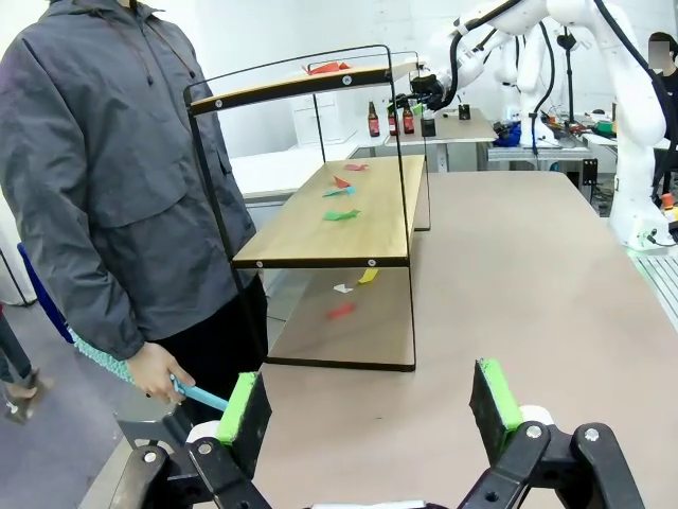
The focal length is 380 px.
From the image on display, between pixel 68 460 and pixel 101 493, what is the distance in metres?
0.294

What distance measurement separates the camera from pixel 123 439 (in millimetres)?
1346

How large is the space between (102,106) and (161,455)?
1.815ft

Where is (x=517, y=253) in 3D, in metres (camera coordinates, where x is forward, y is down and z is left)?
(0.649, -0.013, -0.314)

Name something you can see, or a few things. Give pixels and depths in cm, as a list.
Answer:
- shelf [329, 212]: 50.5 cm

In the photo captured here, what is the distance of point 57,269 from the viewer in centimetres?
44.9

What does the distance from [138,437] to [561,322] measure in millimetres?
1215

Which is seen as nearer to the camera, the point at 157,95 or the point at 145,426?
the point at 157,95

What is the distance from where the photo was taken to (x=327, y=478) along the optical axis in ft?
1.112

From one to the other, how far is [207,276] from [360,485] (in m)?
0.463

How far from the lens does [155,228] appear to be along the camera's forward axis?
56.9 centimetres

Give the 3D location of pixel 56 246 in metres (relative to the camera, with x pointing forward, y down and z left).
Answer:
(0.443, -0.021, 0.410)

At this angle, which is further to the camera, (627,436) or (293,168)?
(293,168)

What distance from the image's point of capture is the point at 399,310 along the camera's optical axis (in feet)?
1.857

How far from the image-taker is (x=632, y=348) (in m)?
0.399

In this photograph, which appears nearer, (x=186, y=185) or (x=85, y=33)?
(x=85, y=33)

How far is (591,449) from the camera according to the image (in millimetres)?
75

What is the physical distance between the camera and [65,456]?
1242 millimetres
